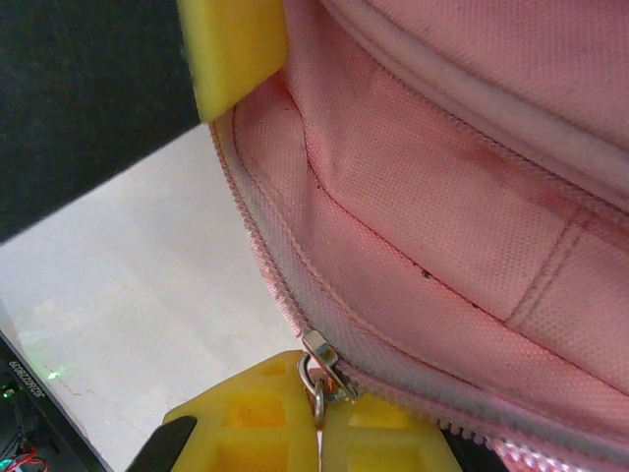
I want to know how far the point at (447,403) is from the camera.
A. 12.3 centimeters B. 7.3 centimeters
B
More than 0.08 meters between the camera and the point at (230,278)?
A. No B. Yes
B
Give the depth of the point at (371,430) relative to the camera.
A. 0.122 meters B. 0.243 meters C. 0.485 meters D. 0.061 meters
D
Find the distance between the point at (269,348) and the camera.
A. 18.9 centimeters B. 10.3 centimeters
A
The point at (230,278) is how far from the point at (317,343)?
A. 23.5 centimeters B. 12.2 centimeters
B
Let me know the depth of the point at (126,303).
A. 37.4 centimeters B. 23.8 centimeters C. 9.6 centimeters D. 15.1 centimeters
B
